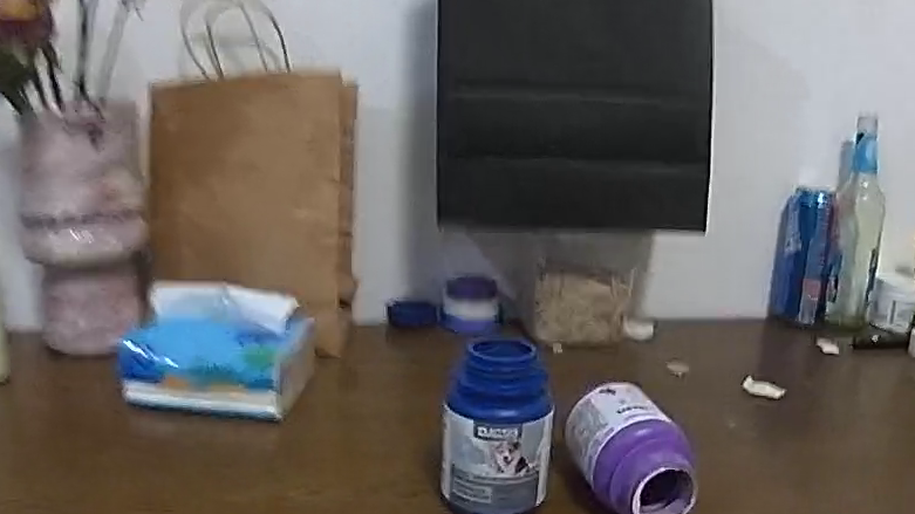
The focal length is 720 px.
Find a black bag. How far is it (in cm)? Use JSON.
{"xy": [575, 59], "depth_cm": 58.4}
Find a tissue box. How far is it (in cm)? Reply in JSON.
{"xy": [218, 363], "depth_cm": 50.5}
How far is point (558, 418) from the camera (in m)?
0.542
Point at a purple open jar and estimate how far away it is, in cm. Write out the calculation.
Location: (632, 457)
Edge pixels: (586, 486), (679, 427)
Apparent size = sqrt((679 - 586)^2 + (486 - 427)^2) = 110 px
True size ≈ 6.3 cm
Depth = focal length * true size / apparent size = 720 * 6.3 / 110 = 41.2 cm
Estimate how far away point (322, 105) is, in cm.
62.0
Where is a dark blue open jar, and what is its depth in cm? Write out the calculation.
Location: (497, 433)
Edge pixels: (442, 427), (552, 431)
Apparent size = sqrt((552 - 442)^2 + (431 - 427)^2) = 110 px
True size ≈ 6.1 cm
Depth = focal length * true size / apparent size = 720 * 6.1 / 110 = 39.9 cm
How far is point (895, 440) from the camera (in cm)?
50.5
